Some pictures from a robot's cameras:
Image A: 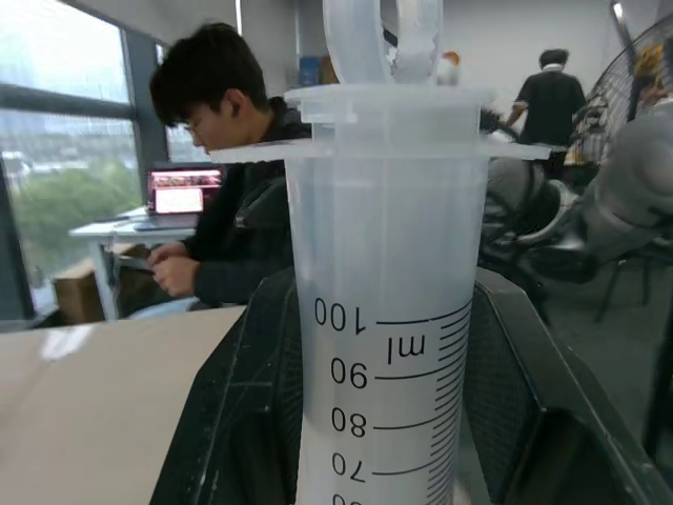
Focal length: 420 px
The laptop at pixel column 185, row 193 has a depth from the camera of 117.5 centimeters.
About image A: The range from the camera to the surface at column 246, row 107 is 87.9 centimeters.
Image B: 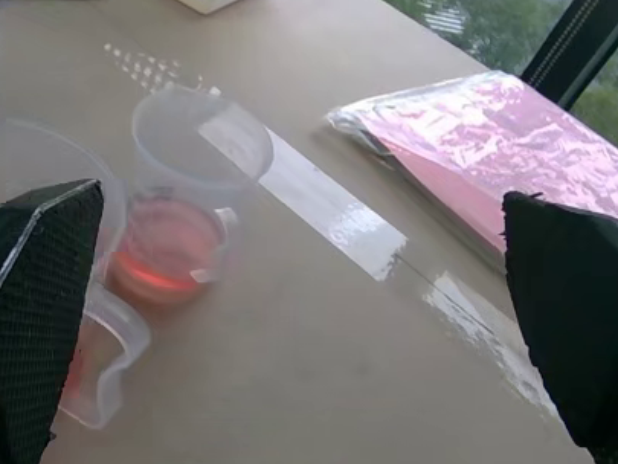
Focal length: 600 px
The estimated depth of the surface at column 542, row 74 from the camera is 97.8 centimeters.
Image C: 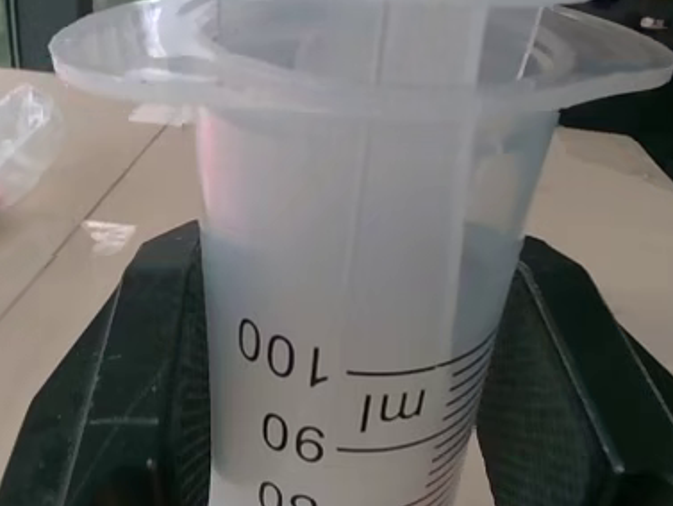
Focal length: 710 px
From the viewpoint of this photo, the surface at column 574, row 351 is 7.0 centimeters away.
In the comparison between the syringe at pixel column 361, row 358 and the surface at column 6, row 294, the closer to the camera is the syringe at pixel column 361, row 358.
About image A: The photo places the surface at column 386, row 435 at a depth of 7.9 centimeters.
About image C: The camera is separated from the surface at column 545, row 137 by 7.1 centimeters.
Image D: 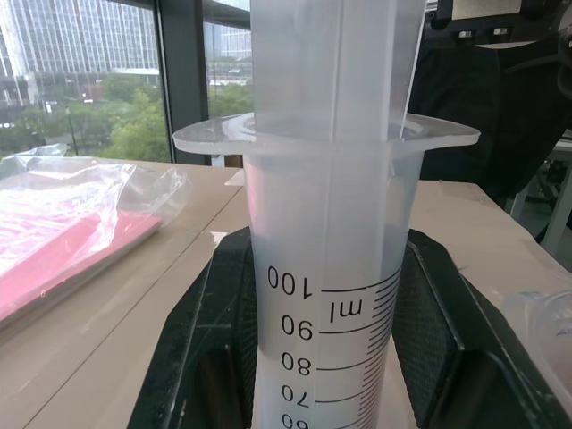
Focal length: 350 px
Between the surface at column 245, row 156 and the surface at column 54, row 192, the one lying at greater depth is the surface at column 54, row 192.
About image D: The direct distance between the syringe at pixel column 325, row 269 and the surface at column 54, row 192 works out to 41.3 centimeters.
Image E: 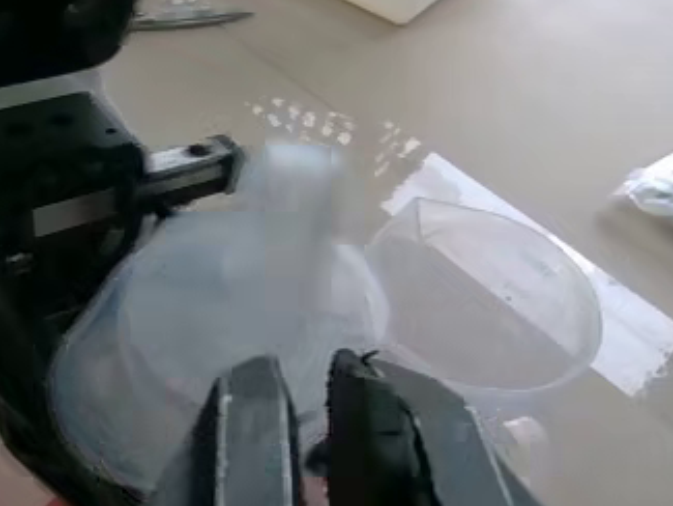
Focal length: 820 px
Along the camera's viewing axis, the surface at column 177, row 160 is 19.4 centimeters out.
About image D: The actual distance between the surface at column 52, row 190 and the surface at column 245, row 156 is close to 40.5 centimeters.
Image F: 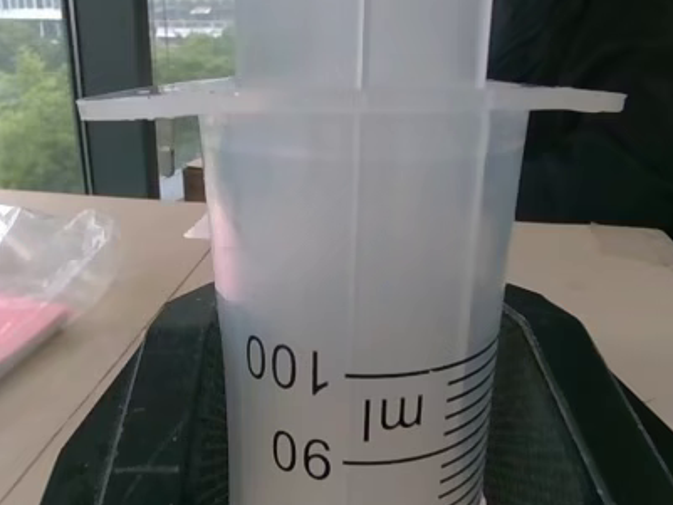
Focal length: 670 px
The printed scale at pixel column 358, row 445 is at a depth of 7.2 centimeters.
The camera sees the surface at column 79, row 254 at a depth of 38.9 centimeters.
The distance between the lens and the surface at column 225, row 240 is 7.4 centimeters.
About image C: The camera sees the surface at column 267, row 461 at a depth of 8.0 centimeters.
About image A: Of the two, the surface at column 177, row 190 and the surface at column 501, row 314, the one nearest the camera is the surface at column 501, row 314.
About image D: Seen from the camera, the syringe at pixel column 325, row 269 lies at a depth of 6.8 centimeters.
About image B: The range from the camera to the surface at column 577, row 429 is 8.3 centimeters.
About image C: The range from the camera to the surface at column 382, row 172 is 6.3 centimeters.
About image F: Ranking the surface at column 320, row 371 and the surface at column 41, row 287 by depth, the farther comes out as the surface at column 41, row 287.
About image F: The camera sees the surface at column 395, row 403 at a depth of 7.1 centimeters.
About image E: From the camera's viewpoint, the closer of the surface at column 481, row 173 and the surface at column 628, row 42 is the surface at column 481, row 173.
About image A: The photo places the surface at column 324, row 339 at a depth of 7.7 centimeters.
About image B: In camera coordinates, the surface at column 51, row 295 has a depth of 7.7 centimeters.
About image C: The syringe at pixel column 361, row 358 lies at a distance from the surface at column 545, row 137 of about 2.8 centimeters.
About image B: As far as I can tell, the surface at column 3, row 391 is 6.4 centimeters from the camera.
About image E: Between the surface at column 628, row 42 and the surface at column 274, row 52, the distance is 22.7 centimeters.
